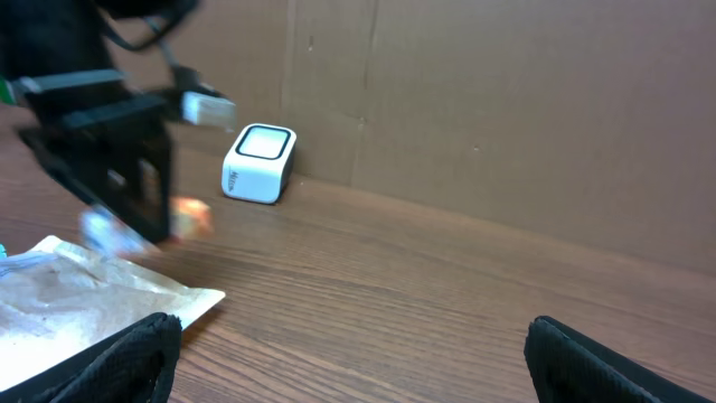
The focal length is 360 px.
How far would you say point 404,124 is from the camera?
0.594 meters

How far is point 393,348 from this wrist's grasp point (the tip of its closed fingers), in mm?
261

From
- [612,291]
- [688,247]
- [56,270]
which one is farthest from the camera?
[688,247]

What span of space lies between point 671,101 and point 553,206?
202 mm

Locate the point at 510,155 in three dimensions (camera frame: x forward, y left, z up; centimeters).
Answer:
(56.4, -24.3, 7.0)

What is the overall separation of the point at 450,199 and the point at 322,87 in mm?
287

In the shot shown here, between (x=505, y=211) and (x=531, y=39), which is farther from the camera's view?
(x=505, y=211)

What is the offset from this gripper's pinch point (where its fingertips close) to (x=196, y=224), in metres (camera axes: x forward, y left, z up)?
(0.194, 0.126, 0.015)

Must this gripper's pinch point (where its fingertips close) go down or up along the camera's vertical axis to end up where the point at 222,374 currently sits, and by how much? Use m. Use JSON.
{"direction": "down", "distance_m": 0.103}

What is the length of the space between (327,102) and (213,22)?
0.243 meters

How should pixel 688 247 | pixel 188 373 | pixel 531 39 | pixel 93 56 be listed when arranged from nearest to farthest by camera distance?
pixel 93 56 → pixel 188 373 → pixel 531 39 → pixel 688 247

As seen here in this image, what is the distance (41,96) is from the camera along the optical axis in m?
0.208

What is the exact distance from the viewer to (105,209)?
24.0 centimetres

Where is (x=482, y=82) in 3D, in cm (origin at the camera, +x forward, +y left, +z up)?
(53.8, -19.0, 17.5)

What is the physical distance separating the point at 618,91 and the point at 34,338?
2.246 ft

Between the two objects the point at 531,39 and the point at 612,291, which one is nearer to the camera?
the point at 612,291

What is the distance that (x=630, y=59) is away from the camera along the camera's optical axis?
0.478m

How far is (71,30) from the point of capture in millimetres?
221

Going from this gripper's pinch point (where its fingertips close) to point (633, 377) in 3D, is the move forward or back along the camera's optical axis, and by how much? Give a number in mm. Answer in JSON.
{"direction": "back", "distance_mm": 33}

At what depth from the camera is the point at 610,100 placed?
501 mm

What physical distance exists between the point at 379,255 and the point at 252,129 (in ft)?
0.985

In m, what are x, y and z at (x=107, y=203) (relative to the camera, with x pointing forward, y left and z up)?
(0.236, 0.162, -0.002)

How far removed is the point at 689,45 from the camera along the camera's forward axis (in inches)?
17.96

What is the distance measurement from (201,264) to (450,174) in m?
0.401

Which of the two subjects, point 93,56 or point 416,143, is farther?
point 416,143

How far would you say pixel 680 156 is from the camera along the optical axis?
0.501 m

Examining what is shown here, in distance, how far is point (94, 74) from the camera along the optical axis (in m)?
0.226
